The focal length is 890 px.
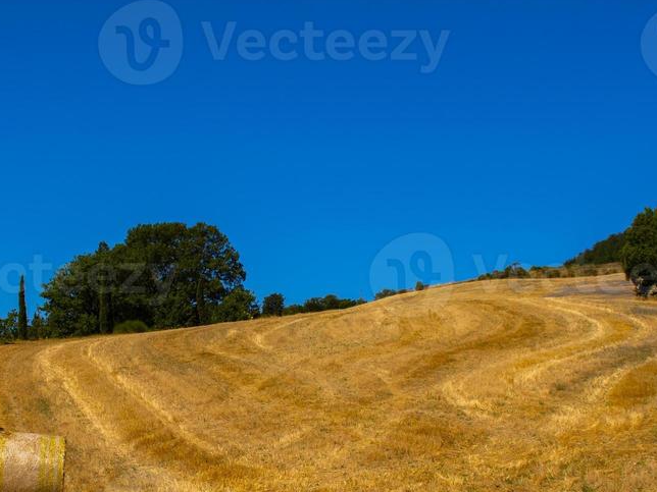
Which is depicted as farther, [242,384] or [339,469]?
[242,384]

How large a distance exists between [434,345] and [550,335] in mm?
4466

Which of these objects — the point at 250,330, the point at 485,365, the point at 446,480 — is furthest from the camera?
the point at 250,330

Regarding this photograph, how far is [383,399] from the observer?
23664 millimetres

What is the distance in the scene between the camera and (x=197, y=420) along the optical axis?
23.3m

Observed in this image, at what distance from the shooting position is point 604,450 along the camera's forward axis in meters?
17.3

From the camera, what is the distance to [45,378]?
110 ft

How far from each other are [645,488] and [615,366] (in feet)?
40.7

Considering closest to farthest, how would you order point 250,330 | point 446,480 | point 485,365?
point 446,480 < point 485,365 < point 250,330

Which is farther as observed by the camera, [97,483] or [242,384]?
[242,384]

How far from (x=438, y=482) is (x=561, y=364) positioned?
39.0 feet

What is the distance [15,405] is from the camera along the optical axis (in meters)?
27.7

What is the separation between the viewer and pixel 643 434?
18.5 meters

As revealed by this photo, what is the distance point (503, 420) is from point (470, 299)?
27703 millimetres

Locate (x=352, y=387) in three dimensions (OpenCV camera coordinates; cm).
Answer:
(65, 413, 2587)

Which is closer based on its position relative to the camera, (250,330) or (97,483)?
(97,483)

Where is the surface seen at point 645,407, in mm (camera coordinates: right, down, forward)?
(6996, 3685, 20886)

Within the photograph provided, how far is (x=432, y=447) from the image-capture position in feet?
60.0

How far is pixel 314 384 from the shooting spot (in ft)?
88.9

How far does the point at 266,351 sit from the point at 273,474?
19657 mm

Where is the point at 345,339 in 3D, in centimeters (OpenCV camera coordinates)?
(62, 395, 3729)

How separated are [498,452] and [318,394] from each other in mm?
8399

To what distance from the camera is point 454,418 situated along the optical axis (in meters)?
20.9
